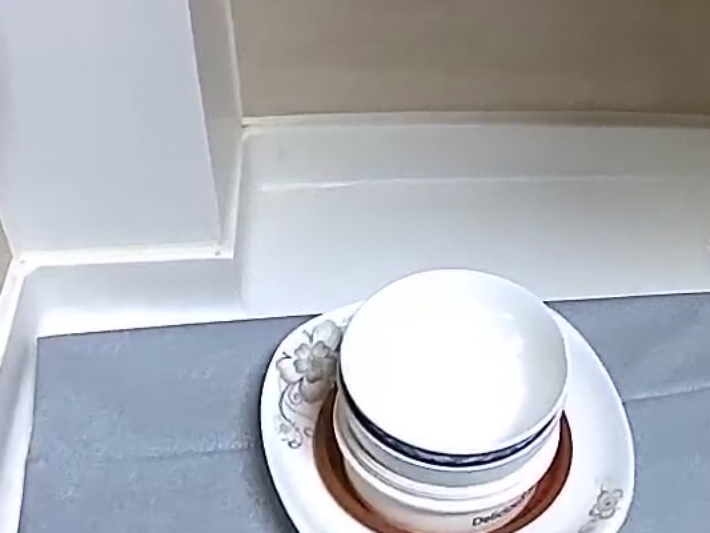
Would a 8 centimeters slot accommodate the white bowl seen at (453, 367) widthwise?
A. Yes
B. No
B. No
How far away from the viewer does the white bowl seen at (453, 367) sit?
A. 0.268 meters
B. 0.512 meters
B. 0.512 meters
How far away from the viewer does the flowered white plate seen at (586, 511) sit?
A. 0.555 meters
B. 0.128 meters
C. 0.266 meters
A. 0.555 meters
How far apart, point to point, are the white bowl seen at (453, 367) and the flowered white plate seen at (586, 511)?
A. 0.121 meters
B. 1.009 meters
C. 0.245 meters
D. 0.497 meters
A. 0.121 meters
